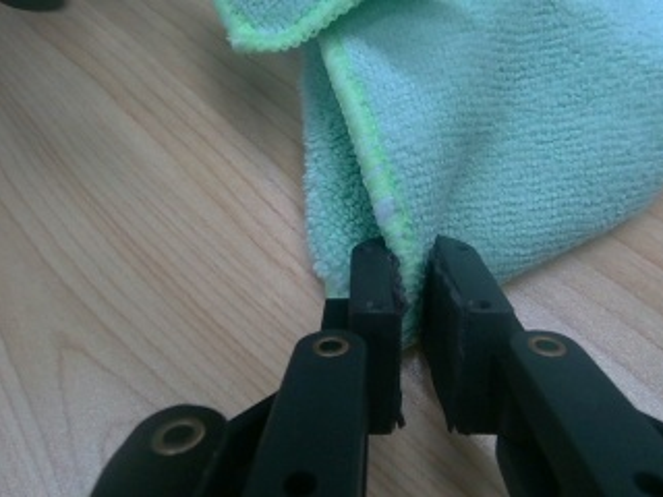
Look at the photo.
pixel (79, 342) camera range	12.5 cm.
camera range to pixel (519, 315)	10.6 cm.
est. distance pixel (467, 42) to pixel (79, 342)	12.4 cm.
viewer distance to pixel (297, 94)	15.2 cm.
pixel (73, 52) distance to camera	18.2 cm.
deeper object, pixel (467, 42) vs pixel (293, 299)	Pixel (293, 299).
distance from camera to pixel (96, 297)	13.1 cm.
